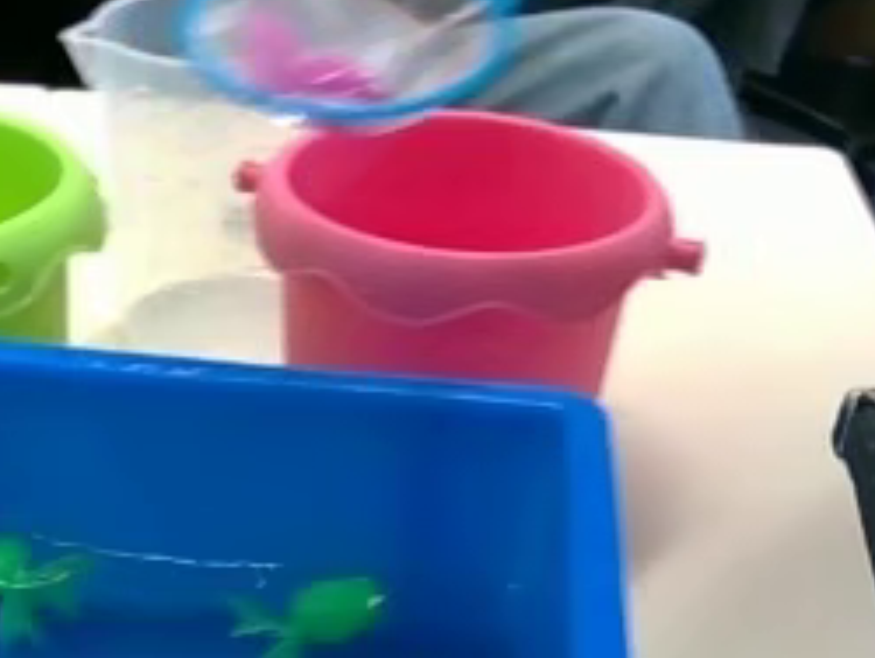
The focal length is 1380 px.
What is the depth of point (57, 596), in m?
0.325
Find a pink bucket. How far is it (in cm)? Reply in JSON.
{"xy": [488, 278], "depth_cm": 33.2}
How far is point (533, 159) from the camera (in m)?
0.379
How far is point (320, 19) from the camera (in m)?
0.378
